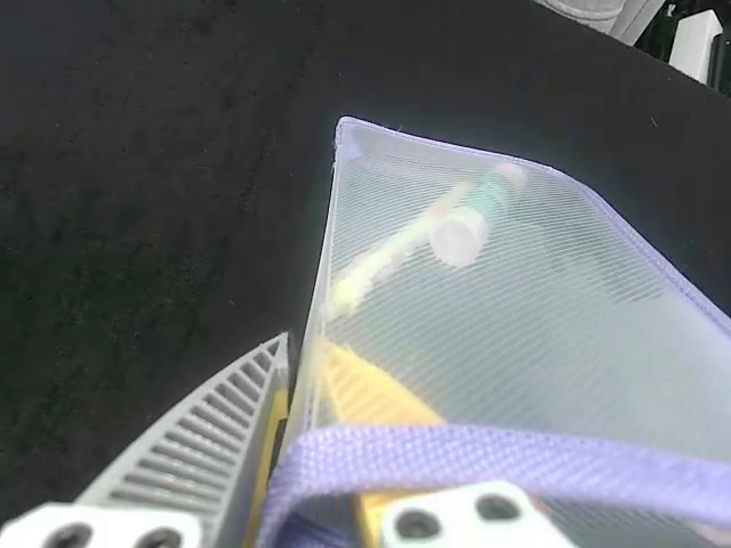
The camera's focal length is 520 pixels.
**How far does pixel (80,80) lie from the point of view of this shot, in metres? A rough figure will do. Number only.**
0.26

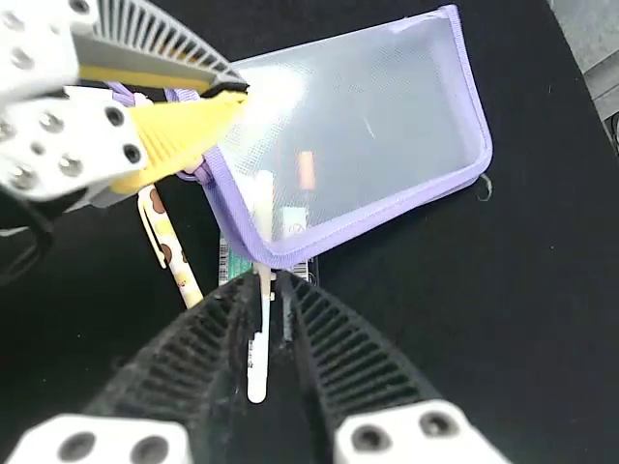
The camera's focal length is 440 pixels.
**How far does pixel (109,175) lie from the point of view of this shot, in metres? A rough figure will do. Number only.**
0.11

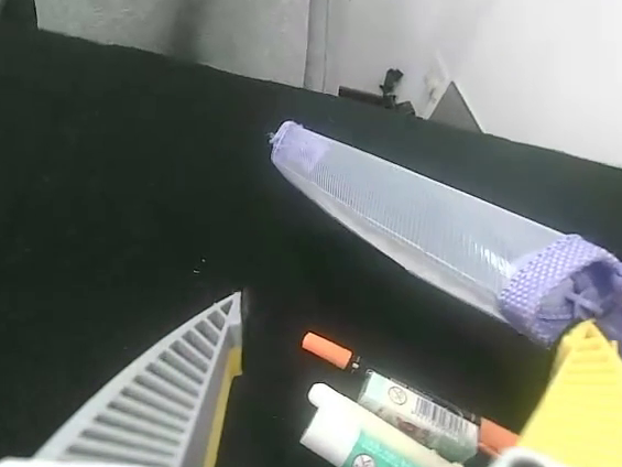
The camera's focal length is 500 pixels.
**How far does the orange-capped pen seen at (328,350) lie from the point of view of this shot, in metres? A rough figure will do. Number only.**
0.25

